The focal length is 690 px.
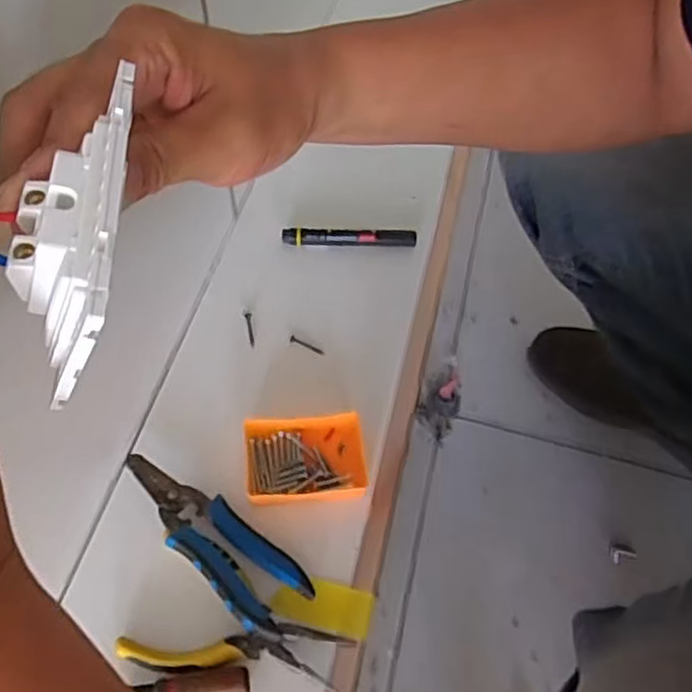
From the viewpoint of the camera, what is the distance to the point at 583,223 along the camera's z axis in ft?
1.557

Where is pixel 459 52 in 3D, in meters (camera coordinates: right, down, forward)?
(0.054, -0.140, 0.314)

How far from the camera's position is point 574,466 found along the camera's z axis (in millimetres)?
766

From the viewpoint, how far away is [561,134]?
0.365 meters

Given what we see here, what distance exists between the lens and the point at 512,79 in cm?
33.1

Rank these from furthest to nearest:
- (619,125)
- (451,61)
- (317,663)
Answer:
(317,663), (619,125), (451,61)

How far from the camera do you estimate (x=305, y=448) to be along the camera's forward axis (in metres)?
0.568

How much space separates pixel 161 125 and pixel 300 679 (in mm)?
392

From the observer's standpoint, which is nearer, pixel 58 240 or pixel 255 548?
pixel 58 240

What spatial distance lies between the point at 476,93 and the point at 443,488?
0.511 m

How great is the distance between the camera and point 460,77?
0.320 meters

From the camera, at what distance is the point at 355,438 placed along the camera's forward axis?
56.7 cm

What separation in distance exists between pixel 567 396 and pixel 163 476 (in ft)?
1.530

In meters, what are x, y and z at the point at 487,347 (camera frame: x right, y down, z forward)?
(0.165, -0.003, 0.829)

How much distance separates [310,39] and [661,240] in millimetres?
283

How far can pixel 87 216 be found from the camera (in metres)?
0.184

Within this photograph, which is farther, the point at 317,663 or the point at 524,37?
the point at 317,663

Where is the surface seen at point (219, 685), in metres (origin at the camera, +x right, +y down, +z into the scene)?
(-0.085, 0.221, 0.481)

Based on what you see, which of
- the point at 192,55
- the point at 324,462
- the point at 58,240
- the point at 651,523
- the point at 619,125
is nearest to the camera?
the point at 58,240

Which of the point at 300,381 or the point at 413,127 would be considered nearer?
the point at 413,127

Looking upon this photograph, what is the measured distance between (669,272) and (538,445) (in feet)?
1.106

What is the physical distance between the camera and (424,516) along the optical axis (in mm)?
751
